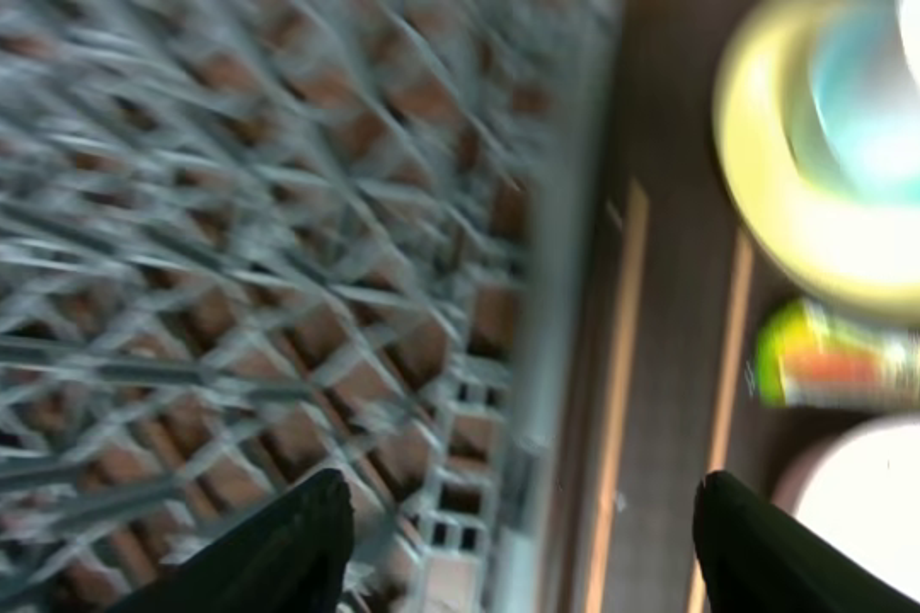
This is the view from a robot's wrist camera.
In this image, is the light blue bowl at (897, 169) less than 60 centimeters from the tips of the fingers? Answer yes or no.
yes
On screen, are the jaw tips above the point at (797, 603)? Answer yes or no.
yes
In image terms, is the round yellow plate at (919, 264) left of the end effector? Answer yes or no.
no
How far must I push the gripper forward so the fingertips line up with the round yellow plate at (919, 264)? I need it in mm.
207 millimeters
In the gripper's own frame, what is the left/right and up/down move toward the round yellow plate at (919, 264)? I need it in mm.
218 millimeters to the right, 38 millimeters down
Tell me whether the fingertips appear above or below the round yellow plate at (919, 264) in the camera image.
below
